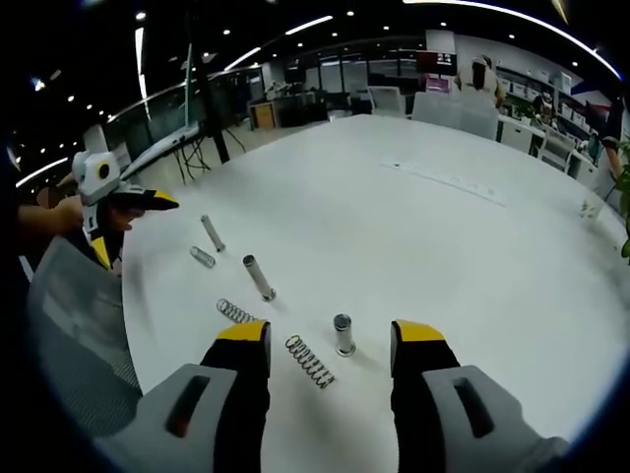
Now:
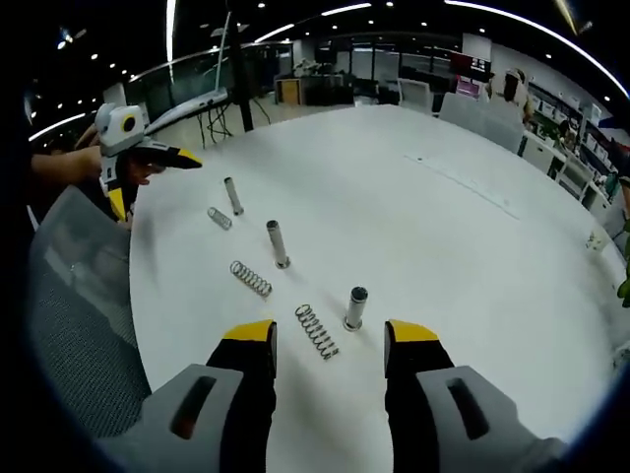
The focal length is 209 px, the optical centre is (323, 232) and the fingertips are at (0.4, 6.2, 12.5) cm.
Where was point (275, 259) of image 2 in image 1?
[260, 292]
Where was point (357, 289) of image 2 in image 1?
[340, 316]
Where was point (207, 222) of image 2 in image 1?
[191, 262]
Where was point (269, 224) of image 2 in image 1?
[245, 259]
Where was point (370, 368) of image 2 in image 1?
[369, 389]
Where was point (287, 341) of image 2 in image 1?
[282, 371]
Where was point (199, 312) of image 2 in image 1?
[193, 353]
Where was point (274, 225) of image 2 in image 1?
[250, 260]
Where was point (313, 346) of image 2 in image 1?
[308, 376]
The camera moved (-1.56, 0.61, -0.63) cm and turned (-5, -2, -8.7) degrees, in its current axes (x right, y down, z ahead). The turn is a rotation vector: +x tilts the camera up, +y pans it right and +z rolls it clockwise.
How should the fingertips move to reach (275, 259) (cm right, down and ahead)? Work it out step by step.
Same point in image 1: (260, 292)
Lens distortion: too large to triangulate
Estimated depth ≈ 22.5 cm
Right of the camera ≈ -5.4 cm
Down from the camera ≈ 3.0 cm
Offset = (right, down, depth) − fingertips = (-5.4, 3.0, 22.5) − (0.4, 6.2, 12.5) = (-5.8, -3.2, 10.0) cm
Is that point where the fingertips would close? no
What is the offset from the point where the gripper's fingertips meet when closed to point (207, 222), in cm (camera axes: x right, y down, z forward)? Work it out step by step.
Same point in image 1: (191, 262)
Lens distortion: too large to triangulate
Estimated depth ≈ 27.7 cm
Right of the camera ≈ -17.4 cm
Down from the camera ≈ -1.6 cm
Offset = (right, down, depth) − fingertips = (-17.4, -1.6, 27.7) − (0.4, 6.2, 12.5) = (-17.8, -7.8, 15.2) cm
Is that point where the fingertips would close? no
